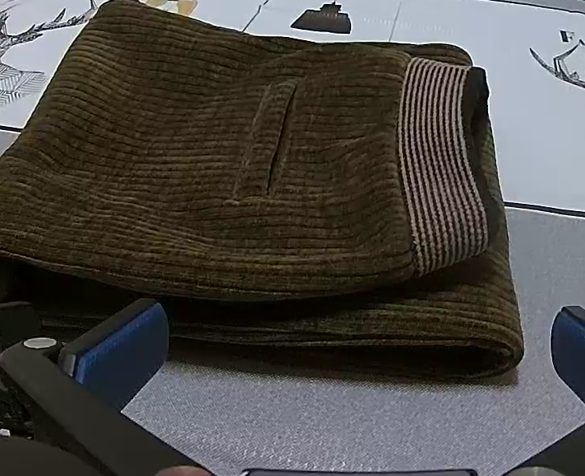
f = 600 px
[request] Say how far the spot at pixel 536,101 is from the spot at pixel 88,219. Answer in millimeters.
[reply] My estimate is 360 millimeters.
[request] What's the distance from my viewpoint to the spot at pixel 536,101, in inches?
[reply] About 18.0 inches from the camera.
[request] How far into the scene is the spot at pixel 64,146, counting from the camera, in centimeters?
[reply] About 34.2 centimeters from the camera.
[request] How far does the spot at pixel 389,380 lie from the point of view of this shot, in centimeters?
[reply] The camera is 29.4 centimeters from the spot at pixel 389,380.
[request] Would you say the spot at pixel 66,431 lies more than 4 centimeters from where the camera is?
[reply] yes
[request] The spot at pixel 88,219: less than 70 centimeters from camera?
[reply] yes
